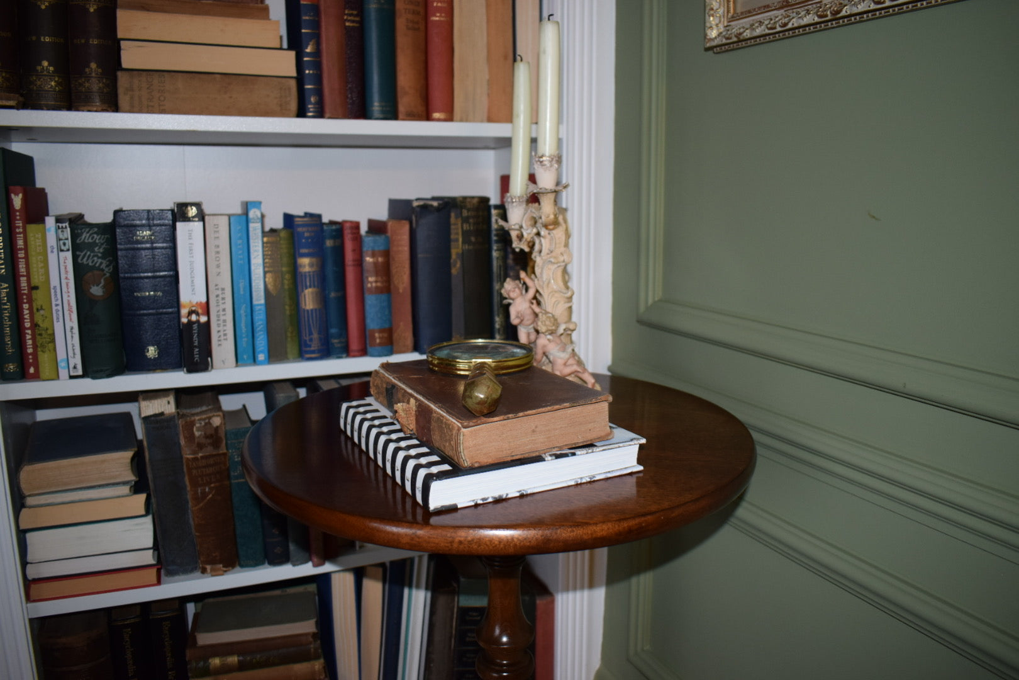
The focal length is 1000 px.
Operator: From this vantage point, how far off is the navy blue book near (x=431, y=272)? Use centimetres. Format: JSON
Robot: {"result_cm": 138.3}
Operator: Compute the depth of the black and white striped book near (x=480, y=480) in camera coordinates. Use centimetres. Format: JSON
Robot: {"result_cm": 84.3}
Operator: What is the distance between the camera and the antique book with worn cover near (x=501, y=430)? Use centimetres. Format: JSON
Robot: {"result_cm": 85.7}
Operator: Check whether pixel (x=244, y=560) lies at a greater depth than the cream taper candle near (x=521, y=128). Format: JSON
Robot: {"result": true}
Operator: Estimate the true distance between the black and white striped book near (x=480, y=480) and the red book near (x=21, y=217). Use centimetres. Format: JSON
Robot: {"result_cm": 71.4}
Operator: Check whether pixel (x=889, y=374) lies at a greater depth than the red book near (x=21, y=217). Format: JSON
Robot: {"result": false}
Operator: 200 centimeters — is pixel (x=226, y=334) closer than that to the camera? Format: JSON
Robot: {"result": true}
